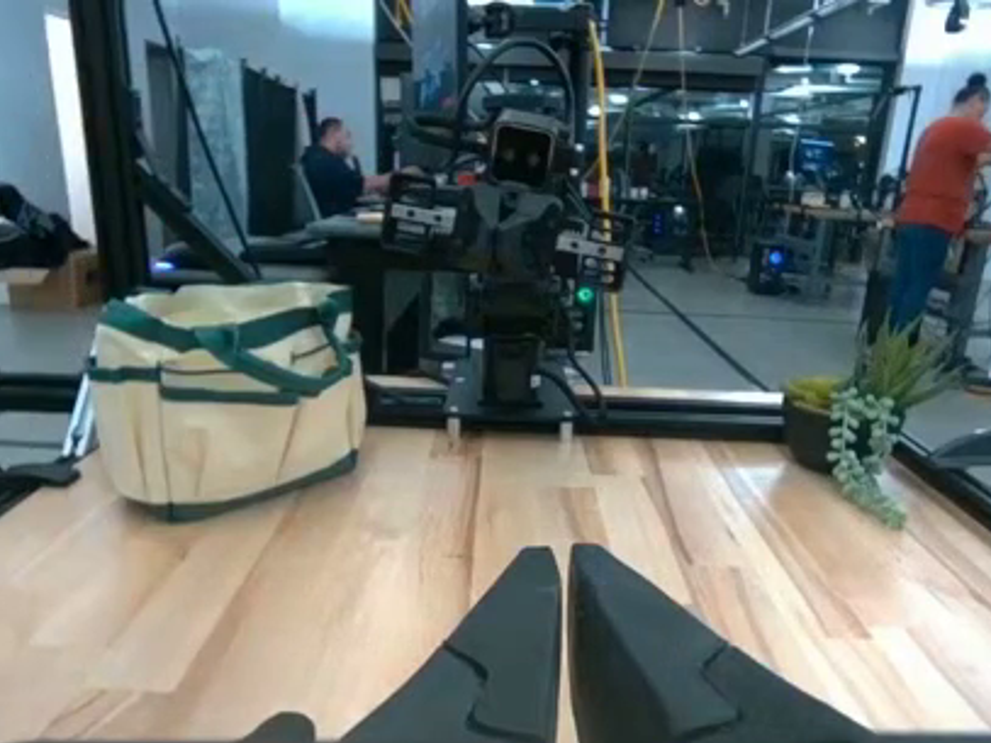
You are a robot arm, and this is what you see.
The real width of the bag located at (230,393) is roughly 0.182 m.
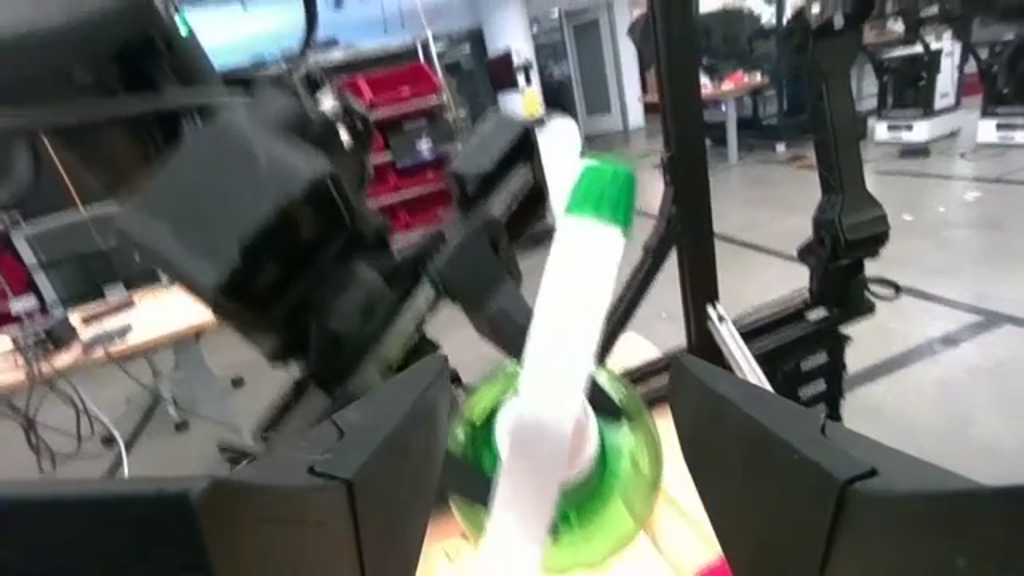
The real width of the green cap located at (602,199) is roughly 0.013 m.
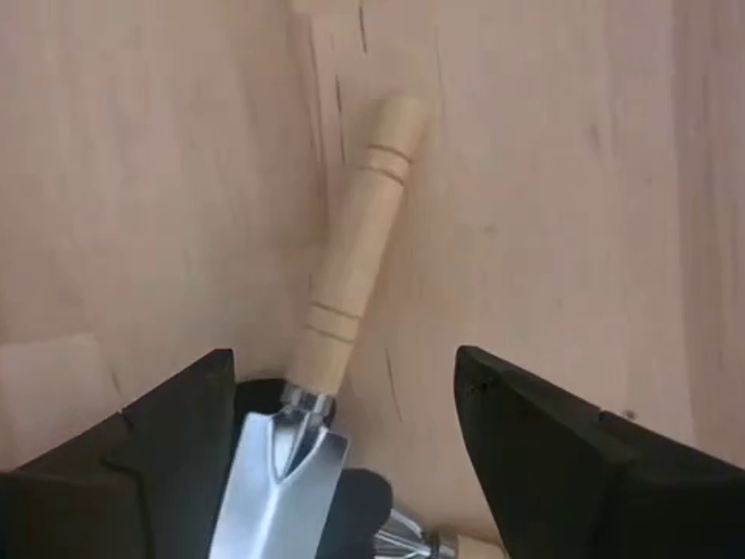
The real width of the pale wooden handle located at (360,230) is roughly 0.017 m.
